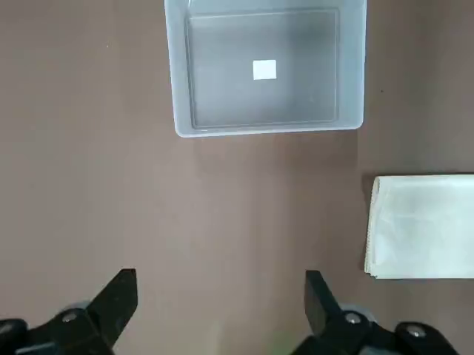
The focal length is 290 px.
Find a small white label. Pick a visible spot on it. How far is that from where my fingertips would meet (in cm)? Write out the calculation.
Where the fingertips would meet: pixel (223, 274), depth ~ 15.6 cm
Small white label: pixel (264, 70), depth ~ 56.9 cm
Ahead = object depth - fingertip depth = 56.9 - 15.6 = 41.3 cm
Right of the fingertips ~ 5.9 cm
Down from the fingertips ~ -27.1 cm
Straight-line distance = sqrt(ahead**2 + right**2 + down**2) = sqrt(41.3**2 + 5.9**2 + (-27.1)**2) = 49.7 cm
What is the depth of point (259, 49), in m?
0.56
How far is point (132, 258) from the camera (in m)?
0.64
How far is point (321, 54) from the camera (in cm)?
56.3
